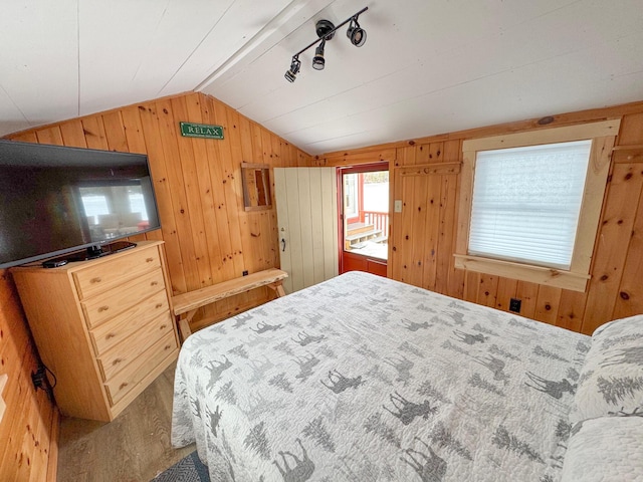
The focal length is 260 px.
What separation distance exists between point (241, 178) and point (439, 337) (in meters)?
2.46

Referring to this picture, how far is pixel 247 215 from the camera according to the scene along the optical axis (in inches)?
117

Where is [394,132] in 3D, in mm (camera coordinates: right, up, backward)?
(697, 1044, -2447)

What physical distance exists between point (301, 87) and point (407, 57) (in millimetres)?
854

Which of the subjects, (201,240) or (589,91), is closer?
(589,91)

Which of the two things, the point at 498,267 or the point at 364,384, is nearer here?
the point at 364,384

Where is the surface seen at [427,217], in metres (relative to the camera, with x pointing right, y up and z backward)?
(1.06, 0.24, -2.57)

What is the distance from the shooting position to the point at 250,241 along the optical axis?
119 inches

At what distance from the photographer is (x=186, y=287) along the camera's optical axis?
2594mm

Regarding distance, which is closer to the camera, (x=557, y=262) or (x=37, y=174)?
(x=37, y=174)

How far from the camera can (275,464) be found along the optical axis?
739mm

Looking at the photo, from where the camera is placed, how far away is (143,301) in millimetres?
1894

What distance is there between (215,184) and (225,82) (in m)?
0.94

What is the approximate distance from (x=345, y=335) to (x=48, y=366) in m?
1.88

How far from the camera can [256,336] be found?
137cm

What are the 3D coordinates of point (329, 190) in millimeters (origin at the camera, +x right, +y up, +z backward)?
(98, 660, -3324)

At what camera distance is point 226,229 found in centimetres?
281

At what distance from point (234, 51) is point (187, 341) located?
1.82 meters

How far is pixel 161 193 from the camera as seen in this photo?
2.34 meters

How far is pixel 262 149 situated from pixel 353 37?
1866mm

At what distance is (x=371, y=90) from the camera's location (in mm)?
1932

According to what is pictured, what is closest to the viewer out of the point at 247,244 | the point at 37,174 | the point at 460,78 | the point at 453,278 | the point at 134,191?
the point at 37,174

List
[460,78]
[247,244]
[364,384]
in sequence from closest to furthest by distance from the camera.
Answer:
[364,384], [460,78], [247,244]
